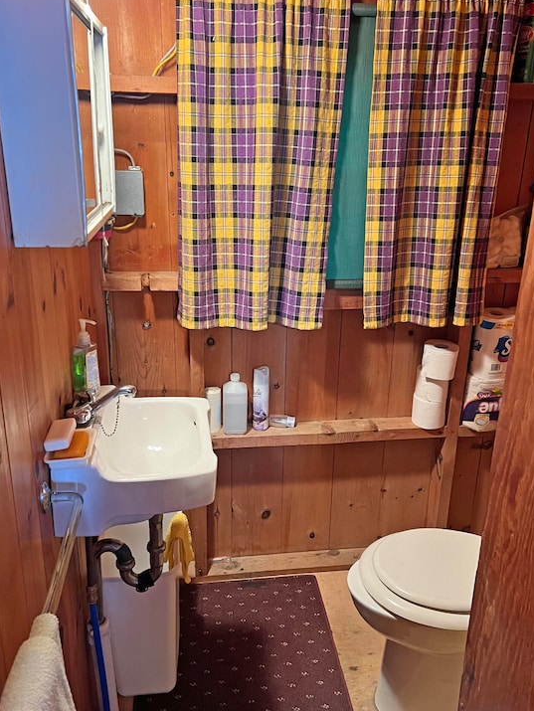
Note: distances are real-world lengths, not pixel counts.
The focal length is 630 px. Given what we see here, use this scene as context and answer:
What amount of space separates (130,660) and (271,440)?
2.67ft

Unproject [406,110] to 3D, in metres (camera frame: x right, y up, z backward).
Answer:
(0.42, 0.73, -1.88)

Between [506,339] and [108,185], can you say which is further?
[506,339]

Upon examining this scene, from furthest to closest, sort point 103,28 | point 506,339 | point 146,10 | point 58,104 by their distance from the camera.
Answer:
point 506,339 → point 146,10 → point 103,28 → point 58,104

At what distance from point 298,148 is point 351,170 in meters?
0.19

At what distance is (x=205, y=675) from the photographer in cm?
193

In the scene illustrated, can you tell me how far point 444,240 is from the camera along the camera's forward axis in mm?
2008

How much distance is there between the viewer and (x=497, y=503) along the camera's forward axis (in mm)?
920

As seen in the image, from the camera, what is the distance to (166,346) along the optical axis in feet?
7.06

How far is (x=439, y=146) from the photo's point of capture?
194 centimetres

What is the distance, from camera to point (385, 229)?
1977mm

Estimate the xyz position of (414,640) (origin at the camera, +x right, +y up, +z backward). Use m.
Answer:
(0.38, -0.74, -1.63)

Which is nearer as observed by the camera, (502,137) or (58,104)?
(58,104)

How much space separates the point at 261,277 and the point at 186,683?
1249 mm

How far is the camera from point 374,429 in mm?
2261

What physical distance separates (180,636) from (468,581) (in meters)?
0.96

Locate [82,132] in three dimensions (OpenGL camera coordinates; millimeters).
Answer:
(-354, 426, -1210)

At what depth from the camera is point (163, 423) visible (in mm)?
1809

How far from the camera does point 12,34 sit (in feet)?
3.12

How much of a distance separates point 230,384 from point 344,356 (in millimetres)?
423

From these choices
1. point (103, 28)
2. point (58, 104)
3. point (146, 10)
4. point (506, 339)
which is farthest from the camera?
point (506, 339)

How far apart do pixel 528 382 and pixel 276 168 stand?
128cm

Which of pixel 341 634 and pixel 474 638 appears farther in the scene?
pixel 341 634
